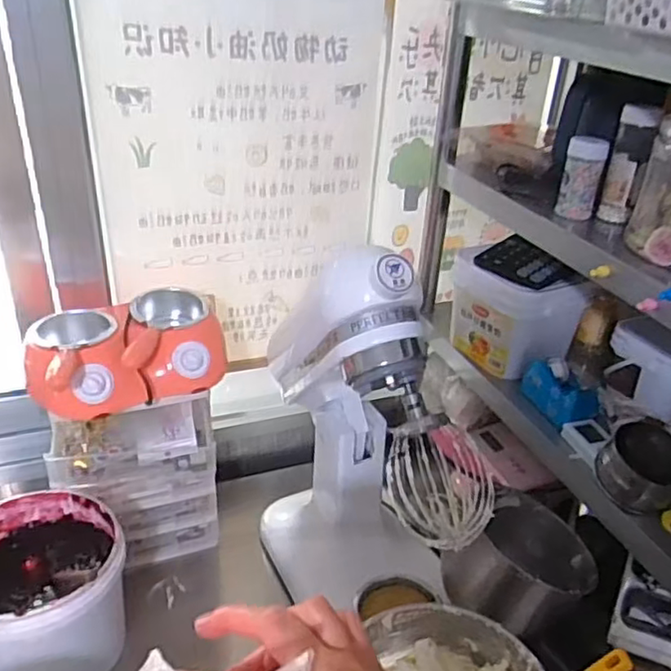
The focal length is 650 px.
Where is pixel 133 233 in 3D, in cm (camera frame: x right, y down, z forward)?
(-27.9, -14.1, 93.2)

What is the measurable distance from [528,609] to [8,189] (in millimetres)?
856

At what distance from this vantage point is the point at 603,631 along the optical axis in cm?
85.4

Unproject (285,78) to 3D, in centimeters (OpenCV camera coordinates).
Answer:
(-6.7, -34.9, 90.8)

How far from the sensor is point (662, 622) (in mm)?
841

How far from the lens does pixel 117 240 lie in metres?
0.94

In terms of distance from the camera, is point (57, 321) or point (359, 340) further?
point (57, 321)

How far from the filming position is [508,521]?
0.99 meters

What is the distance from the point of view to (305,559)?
3.090 feet

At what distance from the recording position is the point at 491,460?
1.01 meters

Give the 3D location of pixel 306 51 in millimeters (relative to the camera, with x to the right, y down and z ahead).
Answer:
(-37, -384, 901)

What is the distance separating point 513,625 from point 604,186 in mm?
561

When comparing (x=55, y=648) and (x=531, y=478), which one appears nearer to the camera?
(x=55, y=648)

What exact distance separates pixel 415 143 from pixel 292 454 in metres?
0.58

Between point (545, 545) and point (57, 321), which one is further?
point (545, 545)

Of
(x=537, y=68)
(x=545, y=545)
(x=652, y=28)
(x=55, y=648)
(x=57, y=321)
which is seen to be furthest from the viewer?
(x=537, y=68)

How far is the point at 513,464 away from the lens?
39.39 inches

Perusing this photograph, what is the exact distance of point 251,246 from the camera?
1.00 metres

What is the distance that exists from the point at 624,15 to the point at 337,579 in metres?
0.78

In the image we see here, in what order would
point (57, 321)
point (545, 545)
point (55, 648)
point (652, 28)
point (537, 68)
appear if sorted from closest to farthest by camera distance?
1. point (652, 28)
2. point (55, 648)
3. point (57, 321)
4. point (545, 545)
5. point (537, 68)

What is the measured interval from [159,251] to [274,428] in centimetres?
38.2

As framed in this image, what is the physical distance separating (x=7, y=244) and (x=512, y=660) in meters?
0.82

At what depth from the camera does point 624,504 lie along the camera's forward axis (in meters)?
0.68
